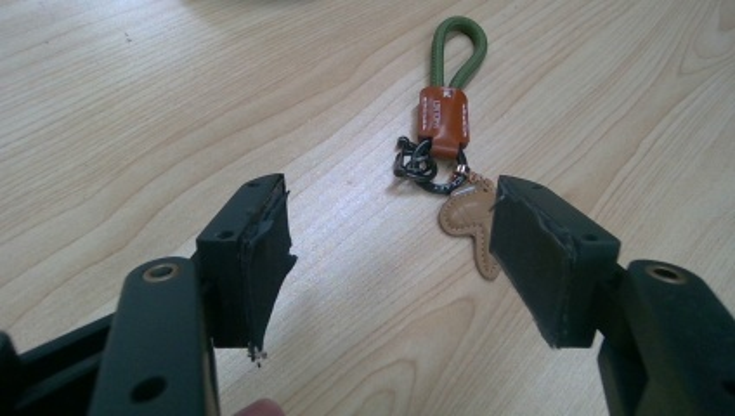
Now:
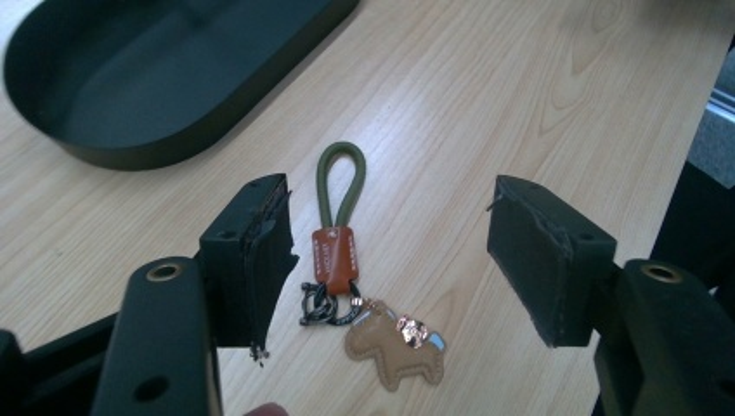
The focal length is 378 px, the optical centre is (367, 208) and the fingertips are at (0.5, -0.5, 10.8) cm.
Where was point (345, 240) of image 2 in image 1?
[459, 105]
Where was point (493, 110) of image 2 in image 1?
[628, 39]
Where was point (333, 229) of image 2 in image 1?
[447, 90]
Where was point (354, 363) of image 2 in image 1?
[446, 238]
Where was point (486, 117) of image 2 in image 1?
[620, 43]
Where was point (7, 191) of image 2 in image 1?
out of view
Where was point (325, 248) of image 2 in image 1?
[436, 105]
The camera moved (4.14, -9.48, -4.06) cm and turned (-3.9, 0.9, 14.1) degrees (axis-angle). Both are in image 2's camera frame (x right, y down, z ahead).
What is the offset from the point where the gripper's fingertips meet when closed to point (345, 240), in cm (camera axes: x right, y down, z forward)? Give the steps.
Same point in image 1: (459, 105)
Lens distortion: small
Corrected for the turn = (459, 105) rotated by (3.9, -0.9, -14.1) degrees = (423, 58)
Parallax in y = 58 - 240 = -182 px
Pixels from centre = 58 - 208 = -150 px
Depth = (focal length × move down - pixels from centre × move ahead) / parallax = (378 × (-9.48) - (-150) × (-4.06)) / (-182) = (-3583.44 - 609) / (-182) = -4192.44 / (-182) = 23.0 cm
Right of the camera = (x - centre x) × depth / focal length = (345 - 367) × 23.0 / 378 = -1.3 cm
Down from the camera = (y - centre y) × depth / focal length = (240 - 208) × 23.0 / 378 = 1.9 cm
From the fingertips = (right, down, depth) - fingertips = (-1.3, 1.9, 23.0) - (0.5, -0.5, 10.8) = (-1.8, 2.4, 12.2) cm
If I closed now, would that point be between the fingertips? no
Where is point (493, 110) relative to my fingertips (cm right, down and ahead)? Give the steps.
Same point in image 1: (628, 39)
Lens distortion: small
Corrected for the turn = (628, 39) rotated by (3.9, -0.9, -14.1) degrees = (576, -51)
Parallax in y = -51 - 110 = -161 px
Pixels from centre = -51 - 208 = -259 px
Depth = (focal length × move down - pixels from centre × move ahead) / parallax = (378 × (-9.48) - (-259) × (-4.06)) / (-161) = (-3583.44 - 1051.54) / (-161) = -4634.98 / (-161) = 28.8 cm
Right of the camera = (x - centre x) × depth / focal length = (493 - 367) × 28.8 / 378 = 9.6 cm
Down from the camera = (y - centre y) × depth / focal length = (110 - 208) × 28.8 / 378 = -7.5 cm
From the fingertips = (right, down, depth) - fingertips = (9.6, -7.5, 28.8) - (0.5, -0.5, 10.8) = (9.1, -7.0, 18.0) cm
If I closed now, would that point be between the fingertips? no
